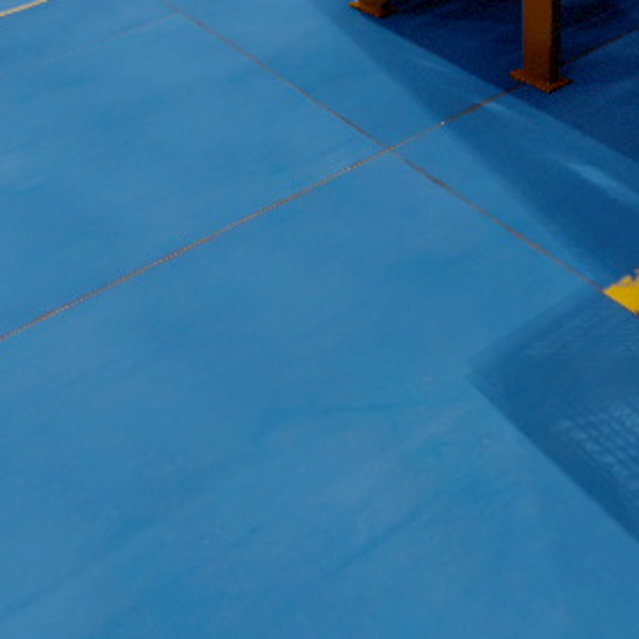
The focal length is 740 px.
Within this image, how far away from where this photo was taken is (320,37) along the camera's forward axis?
21.8 feet

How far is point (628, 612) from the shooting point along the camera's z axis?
2859 mm

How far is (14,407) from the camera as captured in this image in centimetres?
399

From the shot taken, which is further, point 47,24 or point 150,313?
point 47,24

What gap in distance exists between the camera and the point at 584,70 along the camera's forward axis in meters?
5.47

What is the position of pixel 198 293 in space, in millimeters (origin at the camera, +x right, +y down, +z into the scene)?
(-718, -190, 4386)

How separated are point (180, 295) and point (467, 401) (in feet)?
5.91

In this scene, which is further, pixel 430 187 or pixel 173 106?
pixel 173 106

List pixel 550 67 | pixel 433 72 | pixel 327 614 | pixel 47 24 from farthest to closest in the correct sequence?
pixel 47 24 → pixel 433 72 → pixel 550 67 → pixel 327 614

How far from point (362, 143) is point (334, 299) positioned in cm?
160

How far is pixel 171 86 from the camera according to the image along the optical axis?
21.0 feet

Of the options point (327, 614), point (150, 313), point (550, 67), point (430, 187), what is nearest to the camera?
point (327, 614)

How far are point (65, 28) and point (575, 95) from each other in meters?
5.75

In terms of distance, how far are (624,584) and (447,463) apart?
0.79 meters

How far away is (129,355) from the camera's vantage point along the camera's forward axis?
4.12 metres

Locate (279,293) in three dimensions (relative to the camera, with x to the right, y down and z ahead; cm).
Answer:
(-24, -19, 428)

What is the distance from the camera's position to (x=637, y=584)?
292 cm

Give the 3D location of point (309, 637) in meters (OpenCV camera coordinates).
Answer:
(-0.04, 1.12, 2.98)

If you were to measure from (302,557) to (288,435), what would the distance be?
582 millimetres

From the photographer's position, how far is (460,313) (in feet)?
12.9

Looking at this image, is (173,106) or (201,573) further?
(173,106)

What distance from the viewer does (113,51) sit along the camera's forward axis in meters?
7.20

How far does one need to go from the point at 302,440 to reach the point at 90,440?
1059mm
